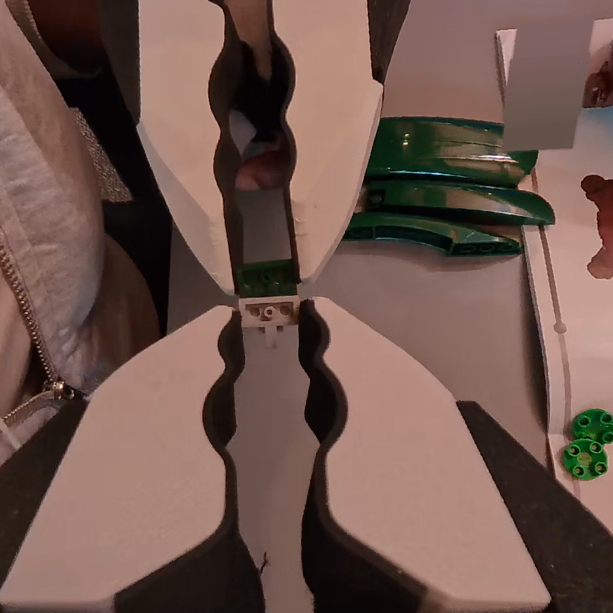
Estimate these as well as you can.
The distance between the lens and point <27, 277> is 23 centimeters.
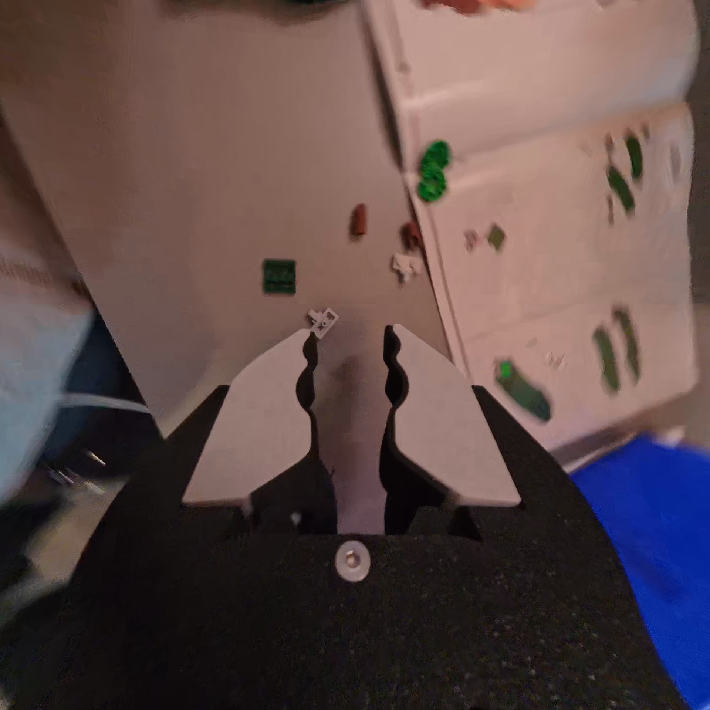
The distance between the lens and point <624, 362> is 21 centimeters.
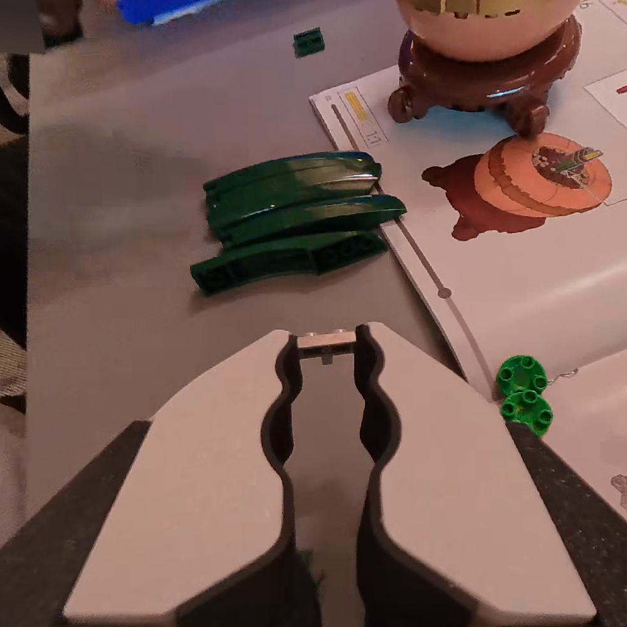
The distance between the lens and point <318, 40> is 32 centimeters.
